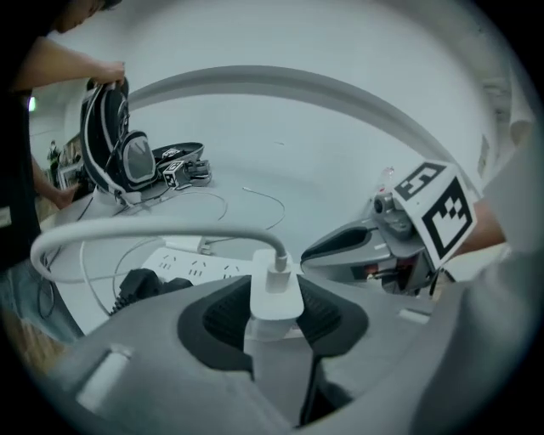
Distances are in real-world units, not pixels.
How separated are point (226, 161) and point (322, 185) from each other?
82.8 centimetres

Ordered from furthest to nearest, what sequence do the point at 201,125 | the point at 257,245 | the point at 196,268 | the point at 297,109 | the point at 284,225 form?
the point at 201,125
the point at 297,109
the point at 284,225
the point at 257,245
the point at 196,268

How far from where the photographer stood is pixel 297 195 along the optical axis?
57.6cm

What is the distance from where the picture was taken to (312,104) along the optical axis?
2.424 feet

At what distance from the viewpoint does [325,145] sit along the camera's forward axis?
33.83 inches

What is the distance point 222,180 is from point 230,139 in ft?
1.884

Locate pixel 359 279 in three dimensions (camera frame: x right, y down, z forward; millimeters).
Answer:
(94, 69, 112)

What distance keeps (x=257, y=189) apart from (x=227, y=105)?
0.855 meters

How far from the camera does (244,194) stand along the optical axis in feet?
1.562

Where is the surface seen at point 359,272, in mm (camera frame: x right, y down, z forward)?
(91, 58, 109)

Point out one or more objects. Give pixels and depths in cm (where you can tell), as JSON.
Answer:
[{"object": "white charger", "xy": [276, 288], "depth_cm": 7.3}, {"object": "backpack", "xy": [116, 144]}]

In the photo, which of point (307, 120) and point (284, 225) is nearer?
point (284, 225)

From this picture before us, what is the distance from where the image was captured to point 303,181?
937 millimetres

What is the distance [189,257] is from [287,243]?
0.607 ft

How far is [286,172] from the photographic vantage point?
991mm

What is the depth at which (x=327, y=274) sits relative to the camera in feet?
0.432

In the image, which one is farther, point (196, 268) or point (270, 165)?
point (270, 165)

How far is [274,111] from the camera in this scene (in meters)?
0.800
